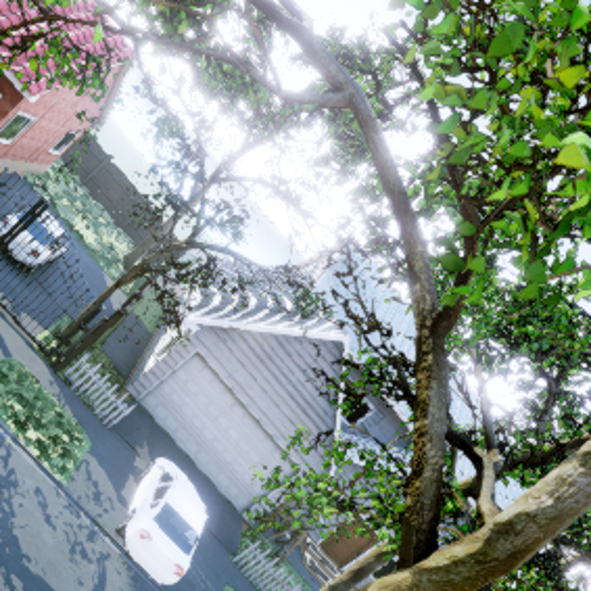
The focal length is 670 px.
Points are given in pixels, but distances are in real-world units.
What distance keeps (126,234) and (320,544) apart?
2203cm

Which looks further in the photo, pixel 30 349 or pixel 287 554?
pixel 287 554

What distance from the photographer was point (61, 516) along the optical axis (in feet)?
42.7

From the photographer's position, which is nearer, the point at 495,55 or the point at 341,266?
the point at 495,55

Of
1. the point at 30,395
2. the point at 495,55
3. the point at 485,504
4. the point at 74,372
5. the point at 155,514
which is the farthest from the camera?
the point at 74,372

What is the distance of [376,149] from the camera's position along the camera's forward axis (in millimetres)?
6870

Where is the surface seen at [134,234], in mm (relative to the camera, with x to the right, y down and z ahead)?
(-9756, -3395, 39936)

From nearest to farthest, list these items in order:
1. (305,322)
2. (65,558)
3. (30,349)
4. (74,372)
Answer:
(65,558) < (30,349) < (74,372) < (305,322)

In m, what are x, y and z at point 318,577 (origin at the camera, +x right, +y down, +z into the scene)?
(0.84, 10.83, 24.48)

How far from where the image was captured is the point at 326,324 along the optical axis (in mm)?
21179

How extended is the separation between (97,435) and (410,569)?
1348cm

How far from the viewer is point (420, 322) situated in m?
6.23

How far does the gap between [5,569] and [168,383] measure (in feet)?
32.4

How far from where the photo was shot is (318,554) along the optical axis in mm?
25772

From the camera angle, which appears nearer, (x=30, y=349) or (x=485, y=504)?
(x=485, y=504)

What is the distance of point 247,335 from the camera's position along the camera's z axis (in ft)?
65.3

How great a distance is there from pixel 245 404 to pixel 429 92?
17.2 meters

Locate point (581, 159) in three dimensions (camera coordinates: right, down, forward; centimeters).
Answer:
(80, -36, 210)

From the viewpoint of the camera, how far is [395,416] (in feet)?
95.3

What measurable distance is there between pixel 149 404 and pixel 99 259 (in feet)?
38.0

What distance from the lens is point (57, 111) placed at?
25846 mm

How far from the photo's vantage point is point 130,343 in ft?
82.9

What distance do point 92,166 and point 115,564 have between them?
1180 inches
